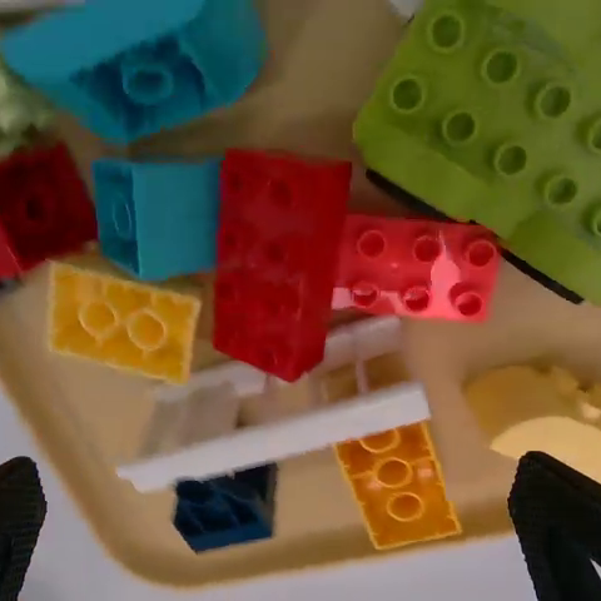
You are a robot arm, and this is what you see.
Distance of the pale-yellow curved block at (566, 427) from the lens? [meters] 0.150
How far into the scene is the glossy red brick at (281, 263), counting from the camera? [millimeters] 135
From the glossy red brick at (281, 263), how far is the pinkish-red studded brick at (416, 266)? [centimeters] 4.4
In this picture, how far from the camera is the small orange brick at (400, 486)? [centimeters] 16.9
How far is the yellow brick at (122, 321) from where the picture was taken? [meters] 0.154
